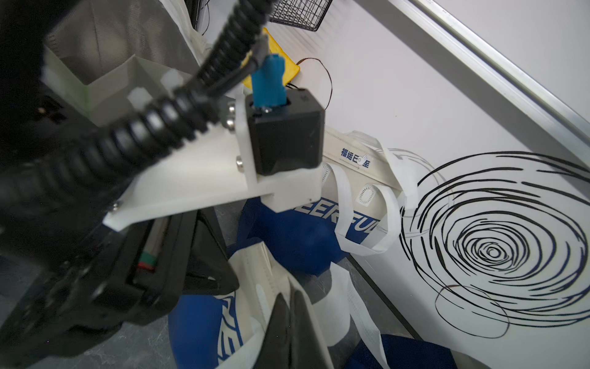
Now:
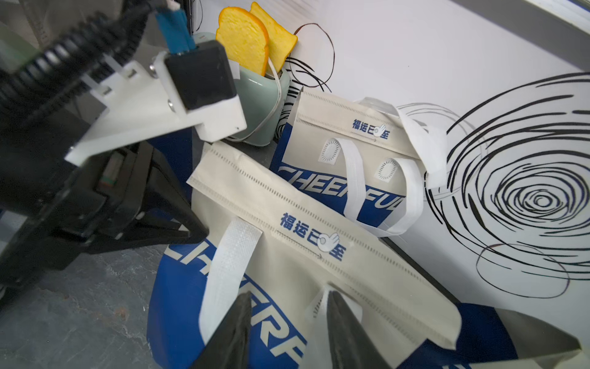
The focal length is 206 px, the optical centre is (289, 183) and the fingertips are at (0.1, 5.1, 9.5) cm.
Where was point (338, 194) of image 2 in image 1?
[323, 216]
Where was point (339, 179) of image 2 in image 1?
[325, 201]
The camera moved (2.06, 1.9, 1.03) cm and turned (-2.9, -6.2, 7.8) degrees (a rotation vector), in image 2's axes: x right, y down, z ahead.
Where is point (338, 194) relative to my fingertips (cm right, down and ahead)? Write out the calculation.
In image 1: (323, 216)
Lens distortion: small, but non-square pixels can throw off triangulation
Estimated depth ≈ 29.6 cm
Right of the camera = (x − centre x) × depth / focal length = (338 − 289) × 29.6 / 206 = 7.0 cm
Down from the camera = (y − centre y) × depth / focal length = (194 − 183) × 29.6 / 206 = 1.6 cm
Offset = (right, down, depth) − fingertips = (7.0, 1.6, 29.6) − (0.1, 5.1, 9.5) = (6.9, -3.5, 20.1) cm
Would closing now pinch that exact spot? no
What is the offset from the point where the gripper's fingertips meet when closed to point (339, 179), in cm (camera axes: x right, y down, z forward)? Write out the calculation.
In image 1: (325, 201)
Lens distortion: small, but non-square pixels can throw off triangulation
Estimated depth ≈ 28.1 cm
Right of the camera = (x − centre x) × depth / focal length = (339 − 289) × 28.1 / 206 = 6.8 cm
Down from the camera = (y − centre y) × depth / focal length = (179 − 183) × 28.1 / 206 = -0.5 cm
Offset = (right, down, depth) − fingertips = (6.8, -0.5, 28.1) − (0.1, 5.1, 9.5) = (6.7, -5.6, 18.6) cm
Would closing now pinch that exact spot? no
